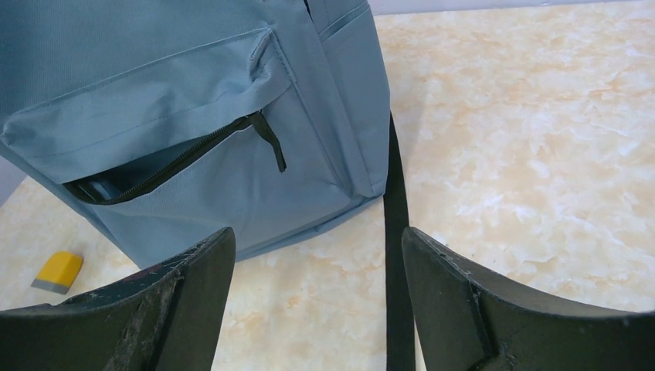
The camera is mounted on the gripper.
From where the picture was taken, the surface at <338, 70> is about 25.9cm away.
From where the picture was taken, the surface at <85, 319> is about 5.5cm away.
From where the picture was taken, the surface at <482, 30> is about 49.2cm away.
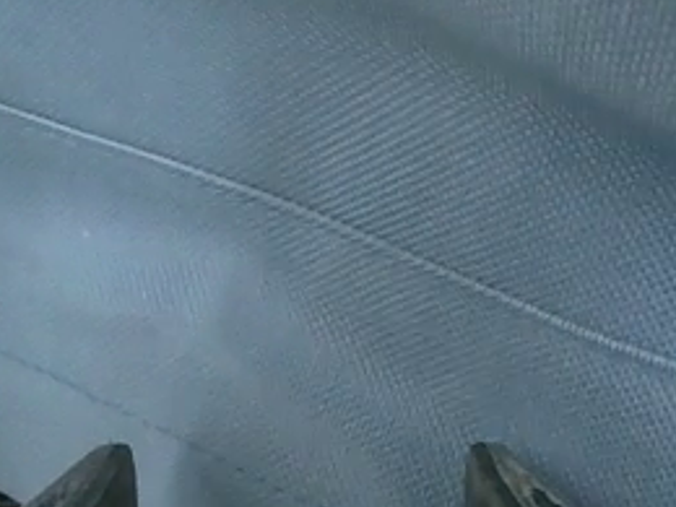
From where the picture was taken, the surface at <396, 448> is about 14.8cm away.
From where the picture was taken, the surface at <547, 425> is about 14.0cm away.
From where the picture was taken, the surface at <651, 172> is about 12.3cm away.
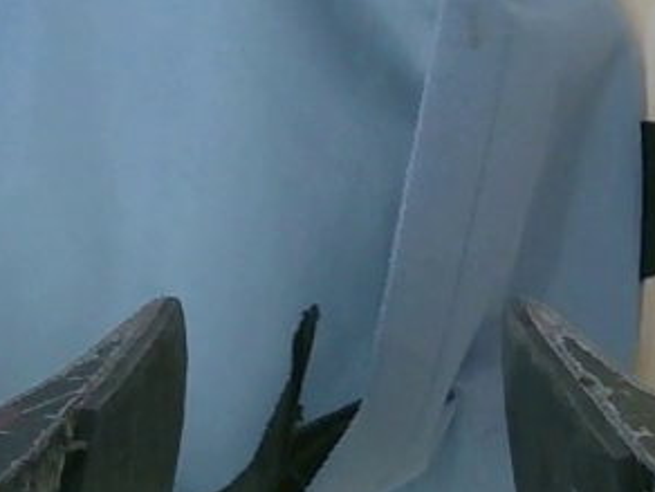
From where the picture was taken, the surface at <391, 414> is about 17.8cm away.
From where the picture was taken, the surface at <505, 34> is about 19.1cm away.
From where the picture was taken, the surface at <90, 389> is about 10.6cm away.
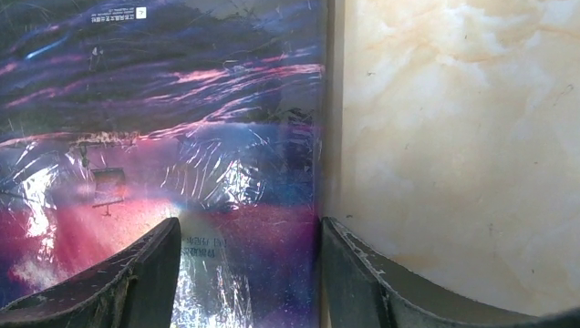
From where the picture was taken, the surface at <336, 243> is about 12.3cm away.
From where the picture was taken, the surface at <575, 277> is about 9.6cm away.
From where the picture was taken, the surface at <276, 31> is about 13.9cm away.
